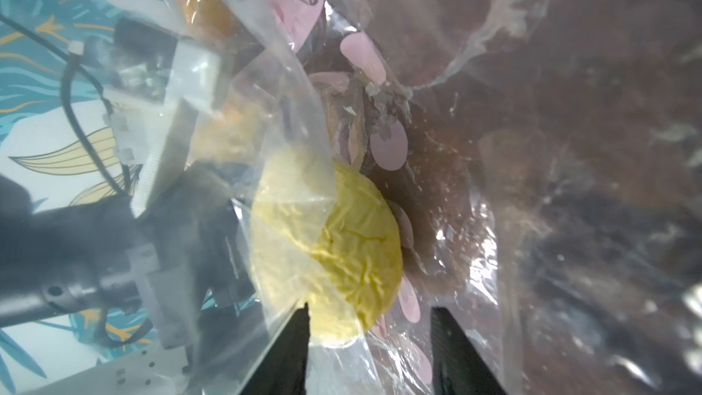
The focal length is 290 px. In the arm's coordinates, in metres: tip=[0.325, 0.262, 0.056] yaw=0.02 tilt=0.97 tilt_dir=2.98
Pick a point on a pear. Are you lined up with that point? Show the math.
Pear: at (334, 243)
Where the gripper would land if it went straight down: (463, 268)
Error right in the image ≈ -0.040 m
Error up in the image ≈ 0.004 m
Image right, in the arm's axes = (cos(yaw), sin(yaw)) = (cos(0.02), sin(0.02)) = (1.000, 0.020)
Image up, in the arm's axes = (-sin(yaw), cos(yaw)) = (-0.020, 1.000)
Move = error right × image right + error up × image up = -0.040 × (1.000, 0.020) + 0.004 × (-0.020, 1.000) = (-0.040, 0.003) m
New position = tip + move = (0.325, 0.262) + (-0.040, 0.003) = (0.285, 0.265) m
Length of the move = √((-0.040)² + 0.003²) = 0.040 m
Lined up (within 0.02 m)? 0.040 ≥ 0.02, so no
